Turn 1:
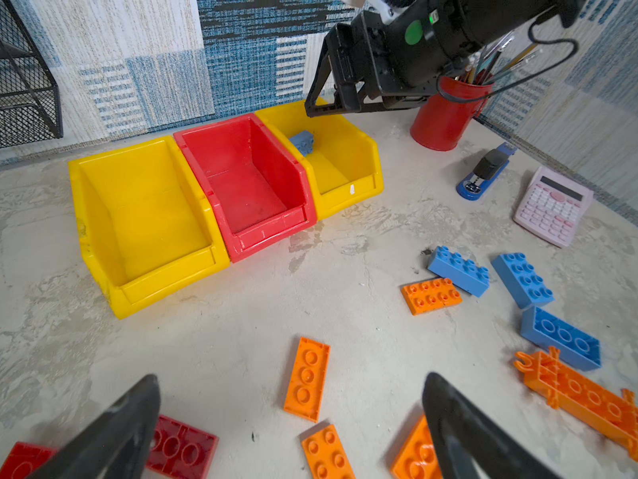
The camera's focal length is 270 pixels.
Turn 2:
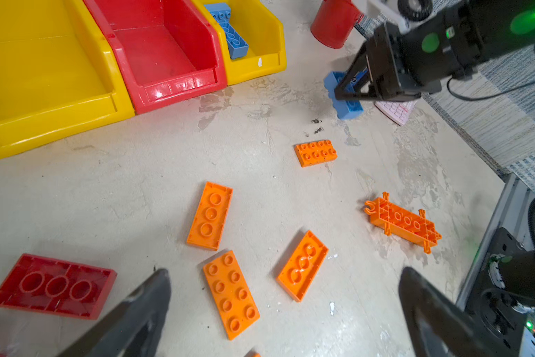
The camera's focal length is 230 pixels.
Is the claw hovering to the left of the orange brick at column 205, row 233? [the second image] nope
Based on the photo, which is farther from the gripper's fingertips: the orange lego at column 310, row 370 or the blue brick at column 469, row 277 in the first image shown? the blue brick
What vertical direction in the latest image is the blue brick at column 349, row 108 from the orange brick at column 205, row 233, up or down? up
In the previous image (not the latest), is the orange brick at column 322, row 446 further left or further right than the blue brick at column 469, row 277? left
